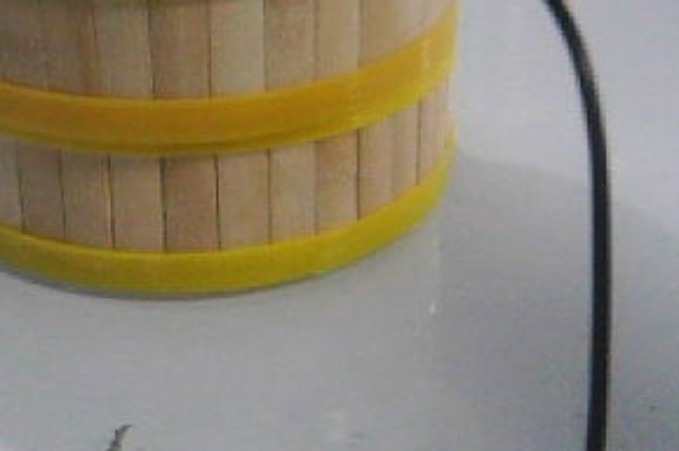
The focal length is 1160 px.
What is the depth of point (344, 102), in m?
0.39
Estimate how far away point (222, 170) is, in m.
0.39
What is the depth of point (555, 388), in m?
0.36
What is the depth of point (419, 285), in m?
0.41
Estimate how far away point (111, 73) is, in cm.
36.7
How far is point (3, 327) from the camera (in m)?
0.39
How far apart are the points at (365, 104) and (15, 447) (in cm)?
15.8
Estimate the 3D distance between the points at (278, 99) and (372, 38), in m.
0.04
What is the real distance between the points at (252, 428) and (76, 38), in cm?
13.1
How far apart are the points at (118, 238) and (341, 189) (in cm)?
7.9
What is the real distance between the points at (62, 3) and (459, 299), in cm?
17.1
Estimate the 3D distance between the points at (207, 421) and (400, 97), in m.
0.13
